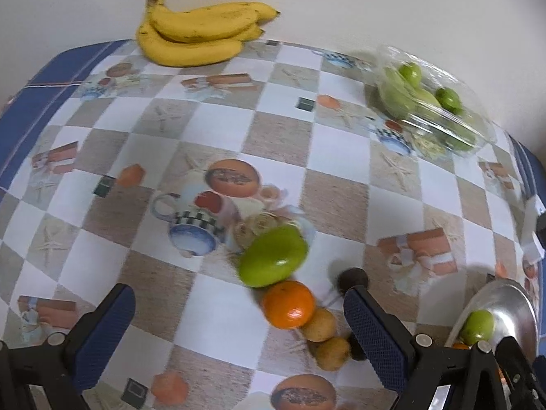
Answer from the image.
Camera distance of the orange @ column 288, row 303? Answer in a sentence.
By my estimate, the orange @ column 288, row 303 is 156 mm from the camera.
Can you estimate how far the orange @ column 288, row 303 is from the big green fruit @ column 275, row 255? Answer in a sentence.
The estimated distance from the orange @ column 288, row 303 to the big green fruit @ column 275, row 255 is 34 mm.
Planning a pinch grasp: is the big green fruit @ column 275, row 255 narrower than the 20 mm finger gap? Reply YES or NO.
NO
Between the big green fruit @ column 275, row 255 and the green apple @ column 411, row 71, which is at greater depth? Answer in a sentence.
Given the big green fruit @ column 275, row 255 and the green apple @ column 411, row 71, the farther one from the lens is the green apple.
